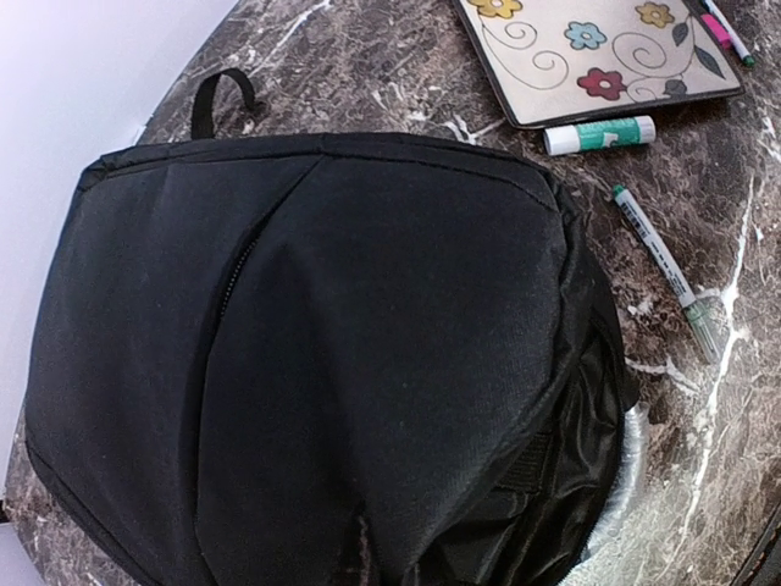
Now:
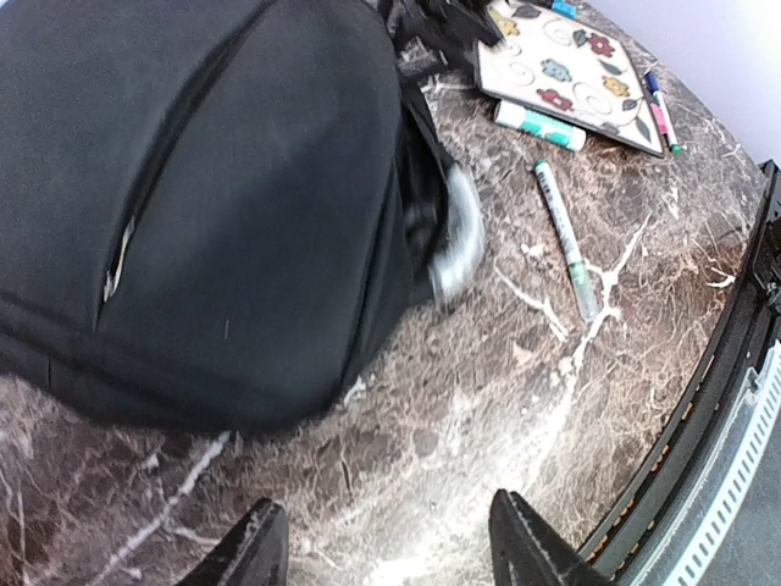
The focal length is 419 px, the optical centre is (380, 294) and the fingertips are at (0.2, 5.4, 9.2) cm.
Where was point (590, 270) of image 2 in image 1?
[706, 297]
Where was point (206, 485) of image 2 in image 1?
out of view
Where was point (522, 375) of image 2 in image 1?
[659, 450]
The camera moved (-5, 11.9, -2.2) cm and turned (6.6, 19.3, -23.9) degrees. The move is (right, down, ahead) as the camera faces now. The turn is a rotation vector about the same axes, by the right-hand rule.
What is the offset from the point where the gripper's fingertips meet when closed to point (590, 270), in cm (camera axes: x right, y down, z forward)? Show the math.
Same point in image 1: (706, 297)
Lens distortion: too large to triangulate
Depth ~ 29.0 cm
Right of the camera ~ 15.9 cm
Down from the camera ~ -1.8 cm
From the fingertips = (right, down, depth) - fingertips = (15.9, -1.8, 29.0) - (0.2, 5.4, 9.2) = (15.7, -7.2, 19.8) cm
Between the fingers? no
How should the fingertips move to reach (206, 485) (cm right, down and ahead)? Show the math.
Same point in image 1: out of view, so can't triangulate
Depth ~ 20.4 cm
Right of the camera ~ -9.7 cm
Down from the camera ~ 10.7 cm
From the fingertips = (right, down, depth) - fingertips = (-9.7, 10.7, 20.4) - (0.2, 5.4, 9.2) = (-9.9, 5.3, 11.2) cm
Between the fingers? no
